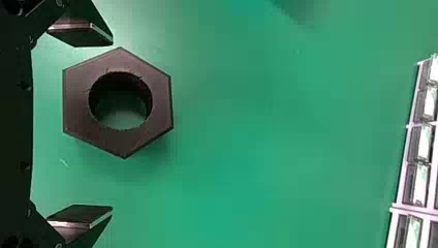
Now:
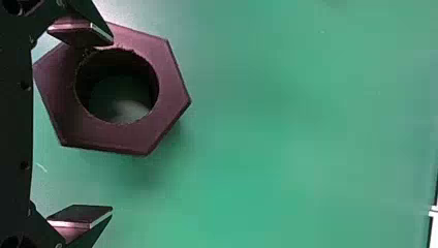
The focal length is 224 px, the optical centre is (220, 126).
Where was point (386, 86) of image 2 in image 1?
[355, 98]
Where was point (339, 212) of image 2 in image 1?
[308, 207]
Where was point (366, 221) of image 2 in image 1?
[333, 215]
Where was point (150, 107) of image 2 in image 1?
[146, 116]
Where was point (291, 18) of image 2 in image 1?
[270, 39]
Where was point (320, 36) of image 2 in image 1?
[295, 54]
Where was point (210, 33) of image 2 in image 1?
[198, 53]
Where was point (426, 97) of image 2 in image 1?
[390, 108]
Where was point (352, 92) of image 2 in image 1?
[323, 103]
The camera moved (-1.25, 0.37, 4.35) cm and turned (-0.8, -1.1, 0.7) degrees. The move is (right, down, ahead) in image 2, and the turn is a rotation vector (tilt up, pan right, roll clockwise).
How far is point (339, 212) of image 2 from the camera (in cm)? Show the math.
Match in image 1: (308, 207)
Lens distortion: small
With the camera's turn undone = (308, 207) rotated by (0.8, 1.1, -0.7) degrees = (314, 203)
Parallax in x = 314 - 339 = -25 px
Pixels from centre = 314 - 220 = 94 px
Depth = (focal length · move right - pixels from centre · move ahead) / parallax = (224 · (-1.25) - 94 · 4.35) / (-25) = (-280 - 408.9) / (-25) = -688.9 / (-25) = 27.6 cm
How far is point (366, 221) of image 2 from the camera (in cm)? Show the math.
Match in image 1: (333, 215)
Lens distortion: small
With the camera's turn undone = (333, 215) rotated by (0.8, 1.1, -0.7) degrees = (339, 211)
Parallax in x = 339 - 366 = -27 px
Pixels from centre = 339 - 220 = 119 px
Depth = (focal length · move right - pixels from centre · move ahead) / parallax = (224 · (-1.25) - 119 · 4.35) / (-27) = (-280 - 517.65) / (-27) = -797.65 / (-27) = 29.5 cm
